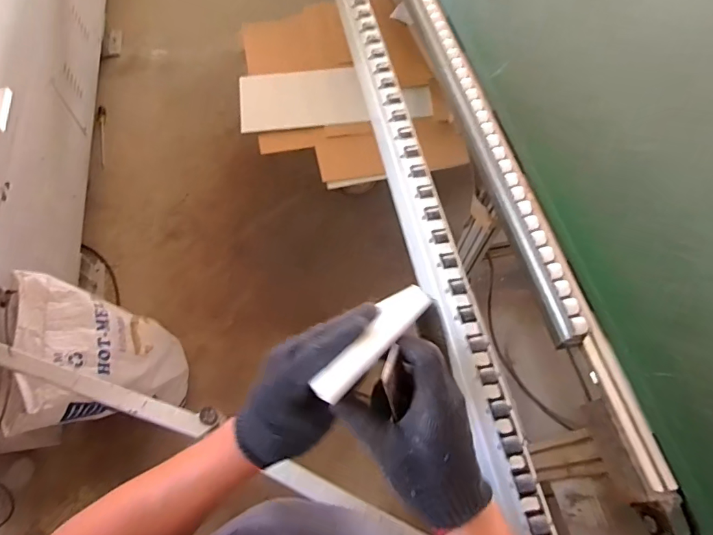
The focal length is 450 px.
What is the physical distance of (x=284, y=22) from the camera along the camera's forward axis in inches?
76.43

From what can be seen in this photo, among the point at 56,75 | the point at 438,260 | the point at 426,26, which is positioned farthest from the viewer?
the point at 56,75

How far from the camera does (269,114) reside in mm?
1773

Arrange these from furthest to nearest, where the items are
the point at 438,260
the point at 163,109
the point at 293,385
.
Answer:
the point at 163,109
the point at 438,260
the point at 293,385

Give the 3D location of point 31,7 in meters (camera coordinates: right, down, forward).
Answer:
(-1.165, -0.932, 1.504)

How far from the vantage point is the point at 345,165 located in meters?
1.675

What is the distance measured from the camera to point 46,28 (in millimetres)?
1601

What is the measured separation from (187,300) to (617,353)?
1454 mm

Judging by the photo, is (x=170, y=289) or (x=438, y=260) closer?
(x=438, y=260)

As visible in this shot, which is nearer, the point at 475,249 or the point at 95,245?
the point at 475,249

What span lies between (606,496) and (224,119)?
1.907 m

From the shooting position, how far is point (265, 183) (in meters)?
1.910

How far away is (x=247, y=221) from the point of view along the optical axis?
189.2cm

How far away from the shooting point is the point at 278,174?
189.6cm

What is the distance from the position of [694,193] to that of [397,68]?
131.0cm

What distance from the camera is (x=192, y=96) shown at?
6.744ft

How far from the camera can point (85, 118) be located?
1.872 metres

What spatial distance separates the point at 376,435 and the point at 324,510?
22.1 cm

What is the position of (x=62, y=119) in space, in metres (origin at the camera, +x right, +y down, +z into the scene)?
(-1.130, -0.571, 1.627)

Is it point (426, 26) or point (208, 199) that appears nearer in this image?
point (426, 26)

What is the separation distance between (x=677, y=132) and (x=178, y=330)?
1668 millimetres

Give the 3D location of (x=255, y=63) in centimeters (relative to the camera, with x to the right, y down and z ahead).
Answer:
(-45.6, -91.0, 197.4)

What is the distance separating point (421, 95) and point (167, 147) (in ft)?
3.883
